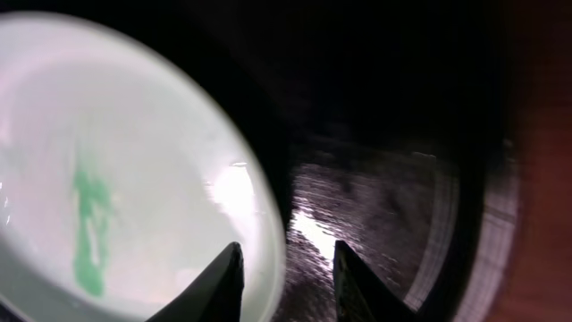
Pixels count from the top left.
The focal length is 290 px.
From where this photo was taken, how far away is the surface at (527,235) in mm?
126 millimeters.
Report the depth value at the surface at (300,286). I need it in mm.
That's 153 millimeters.
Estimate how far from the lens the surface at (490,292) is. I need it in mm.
Its depth is about 138 millimeters.
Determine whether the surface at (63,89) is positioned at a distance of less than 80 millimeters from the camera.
no
